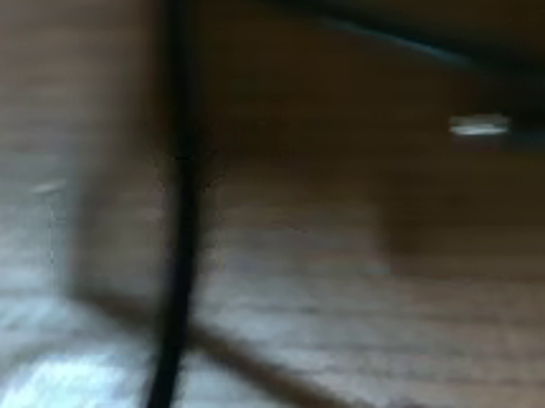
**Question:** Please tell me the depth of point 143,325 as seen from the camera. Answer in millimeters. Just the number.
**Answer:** 131

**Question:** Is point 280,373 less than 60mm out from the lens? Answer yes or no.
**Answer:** no

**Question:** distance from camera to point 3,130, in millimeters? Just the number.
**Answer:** 125

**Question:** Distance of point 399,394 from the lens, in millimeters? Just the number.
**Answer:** 134

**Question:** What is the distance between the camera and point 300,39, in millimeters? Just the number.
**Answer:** 125

